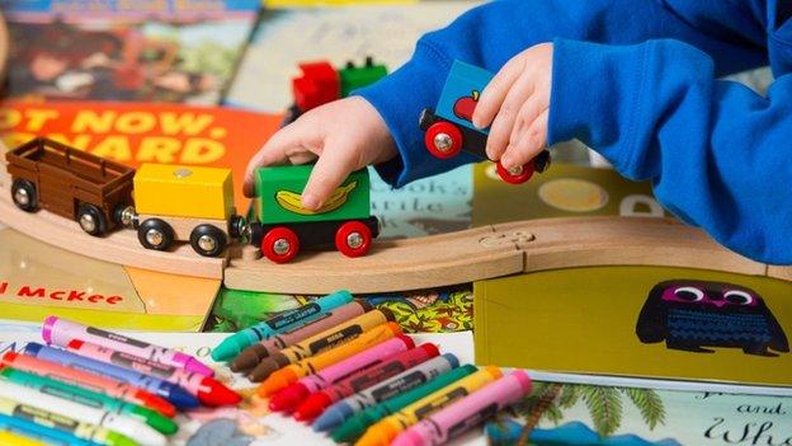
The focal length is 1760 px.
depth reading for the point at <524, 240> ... 39.5 inches
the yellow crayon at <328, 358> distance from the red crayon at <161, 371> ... 3.2 inches
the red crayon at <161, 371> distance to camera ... 33.9 inches
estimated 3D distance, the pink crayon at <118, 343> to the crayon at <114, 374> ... 1.0 inches
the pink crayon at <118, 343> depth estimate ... 34.6 inches
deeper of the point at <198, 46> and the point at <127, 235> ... The point at <198, 46>
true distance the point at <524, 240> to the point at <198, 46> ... 16.1 inches
